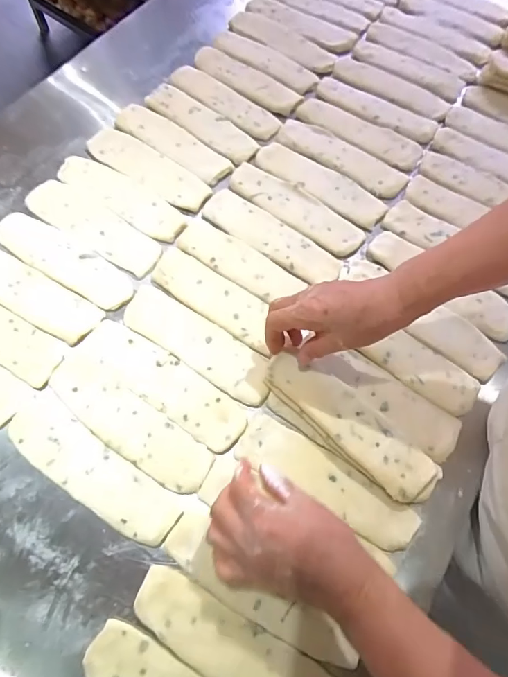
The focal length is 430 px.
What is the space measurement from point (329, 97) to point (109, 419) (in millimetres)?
593

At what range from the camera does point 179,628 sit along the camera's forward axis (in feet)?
1.265

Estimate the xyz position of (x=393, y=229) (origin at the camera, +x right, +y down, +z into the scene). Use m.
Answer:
(0.189, -0.147, 0.584)

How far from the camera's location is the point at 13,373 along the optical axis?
0.478 meters

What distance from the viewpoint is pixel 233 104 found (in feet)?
2.174

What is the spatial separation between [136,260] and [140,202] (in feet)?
0.294

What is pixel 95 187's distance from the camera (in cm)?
58.3

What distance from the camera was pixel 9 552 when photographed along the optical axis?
416 millimetres

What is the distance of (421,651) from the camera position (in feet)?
0.890

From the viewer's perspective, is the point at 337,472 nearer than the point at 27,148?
Yes

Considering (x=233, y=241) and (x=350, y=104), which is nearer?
(x=233, y=241)

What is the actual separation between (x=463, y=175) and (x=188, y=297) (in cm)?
44.0

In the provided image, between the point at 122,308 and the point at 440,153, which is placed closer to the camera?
the point at 122,308

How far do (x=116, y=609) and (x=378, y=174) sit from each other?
2.016 feet

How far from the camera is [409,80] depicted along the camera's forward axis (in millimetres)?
705

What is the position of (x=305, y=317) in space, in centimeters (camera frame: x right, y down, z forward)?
(4.9, -2.0, 40.6)

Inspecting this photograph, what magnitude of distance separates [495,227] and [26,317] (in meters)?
0.487

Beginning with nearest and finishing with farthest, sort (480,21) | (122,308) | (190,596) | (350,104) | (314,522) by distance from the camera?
(314,522) → (190,596) → (122,308) → (350,104) → (480,21)

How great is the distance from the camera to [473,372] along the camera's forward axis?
50.1cm

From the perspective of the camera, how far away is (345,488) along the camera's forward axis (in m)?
0.440

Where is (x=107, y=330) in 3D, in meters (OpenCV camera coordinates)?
(-0.171, -0.010, 0.504)

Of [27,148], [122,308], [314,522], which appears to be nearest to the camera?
[314,522]

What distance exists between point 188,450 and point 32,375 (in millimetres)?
193
